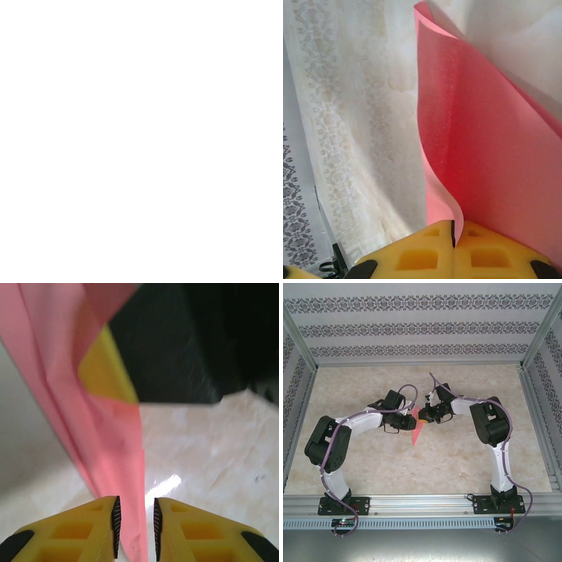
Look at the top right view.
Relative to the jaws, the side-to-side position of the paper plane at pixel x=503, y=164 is 1.4 cm right.
